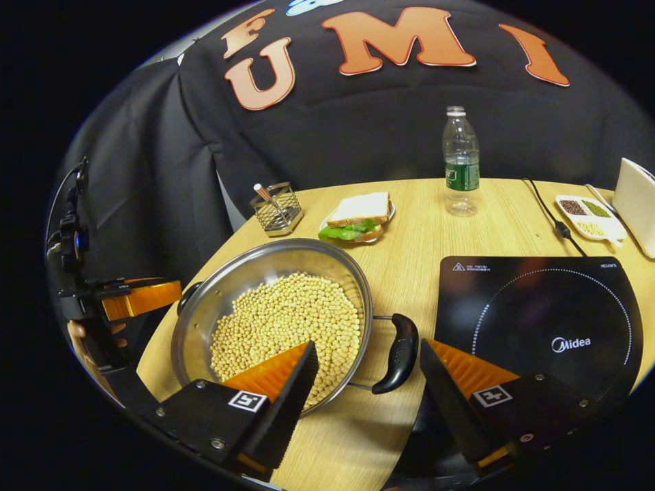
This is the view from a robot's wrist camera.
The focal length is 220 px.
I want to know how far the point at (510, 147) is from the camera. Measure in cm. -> 36.7 cm
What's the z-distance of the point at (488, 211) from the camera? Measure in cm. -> 32.1 cm
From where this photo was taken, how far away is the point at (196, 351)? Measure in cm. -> 21.6 cm
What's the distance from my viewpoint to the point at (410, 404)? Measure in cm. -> 14.3 cm
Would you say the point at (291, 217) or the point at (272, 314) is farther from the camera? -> The point at (291, 217)
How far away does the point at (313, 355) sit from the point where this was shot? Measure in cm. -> 13.5 cm
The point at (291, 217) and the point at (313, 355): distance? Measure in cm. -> 38.9 cm
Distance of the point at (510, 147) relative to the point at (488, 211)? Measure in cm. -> 29.1 cm
